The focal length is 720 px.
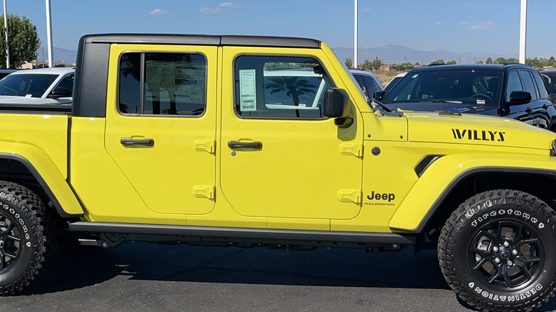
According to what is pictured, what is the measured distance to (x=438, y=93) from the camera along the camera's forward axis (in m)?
10.1

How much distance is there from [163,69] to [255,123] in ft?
2.55

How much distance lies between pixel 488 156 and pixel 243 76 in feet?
5.81

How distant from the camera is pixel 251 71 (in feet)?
16.6

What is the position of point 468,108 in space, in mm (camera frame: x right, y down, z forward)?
(2420, -610, 9346)

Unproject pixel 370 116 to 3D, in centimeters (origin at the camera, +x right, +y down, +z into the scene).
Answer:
(64, -27, 502)

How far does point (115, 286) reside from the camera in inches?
218

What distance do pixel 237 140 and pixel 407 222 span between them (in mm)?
1300

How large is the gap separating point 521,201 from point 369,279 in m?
1.47

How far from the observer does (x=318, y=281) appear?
5.79 m

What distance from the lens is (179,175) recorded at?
503cm

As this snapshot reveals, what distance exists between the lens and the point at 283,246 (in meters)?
5.20

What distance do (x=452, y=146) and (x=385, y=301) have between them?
1.24 meters

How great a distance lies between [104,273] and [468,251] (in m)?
2.92

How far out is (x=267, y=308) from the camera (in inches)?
200

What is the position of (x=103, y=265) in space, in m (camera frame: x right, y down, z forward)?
(-1.53, 0.96, 6.15)

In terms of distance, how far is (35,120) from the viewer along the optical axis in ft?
16.5

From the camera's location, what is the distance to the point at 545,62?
70.4 metres
